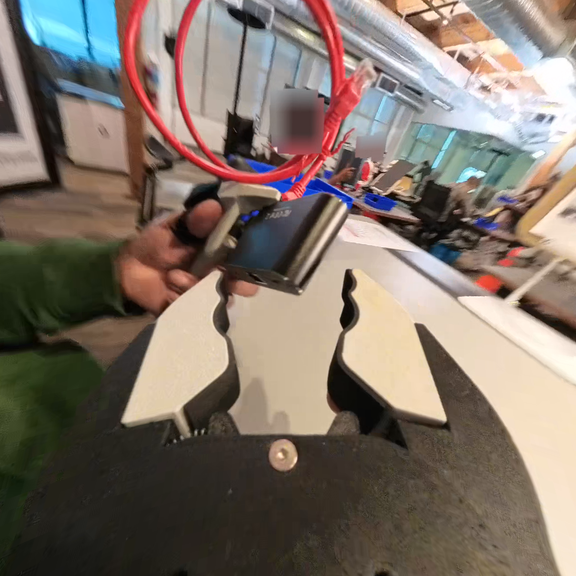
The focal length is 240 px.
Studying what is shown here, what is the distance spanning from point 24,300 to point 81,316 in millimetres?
46

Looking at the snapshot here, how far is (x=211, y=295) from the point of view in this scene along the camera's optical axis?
105mm

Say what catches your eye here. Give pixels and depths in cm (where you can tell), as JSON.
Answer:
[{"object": "cord", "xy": [148, 107]}, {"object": "desk", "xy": [286, 343], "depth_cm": 28.0}, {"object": "printed sheet", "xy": [370, 233], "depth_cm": 78.1}, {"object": "loose plug", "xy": [358, 78], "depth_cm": 13.9}]

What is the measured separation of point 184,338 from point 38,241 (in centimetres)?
227.7

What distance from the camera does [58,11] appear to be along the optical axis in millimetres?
3427

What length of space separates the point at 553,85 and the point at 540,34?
1.215m

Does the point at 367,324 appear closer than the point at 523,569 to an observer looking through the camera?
No

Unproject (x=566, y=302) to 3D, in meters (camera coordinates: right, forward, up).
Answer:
(1.600, 1.387, -0.082)

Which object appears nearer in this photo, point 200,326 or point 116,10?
point 200,326

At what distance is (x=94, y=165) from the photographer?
3.105 meters

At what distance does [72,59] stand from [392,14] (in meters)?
4.862

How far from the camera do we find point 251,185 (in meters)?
0.169

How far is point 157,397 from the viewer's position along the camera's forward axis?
0.065 metres

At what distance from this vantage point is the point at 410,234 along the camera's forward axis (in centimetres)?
467.8

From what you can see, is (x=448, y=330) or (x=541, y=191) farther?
(x=541, y=191)

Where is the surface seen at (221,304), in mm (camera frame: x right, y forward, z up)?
(-27, 100, -7)

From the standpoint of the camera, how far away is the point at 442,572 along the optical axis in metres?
0.037

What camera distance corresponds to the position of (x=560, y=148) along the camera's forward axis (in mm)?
4756
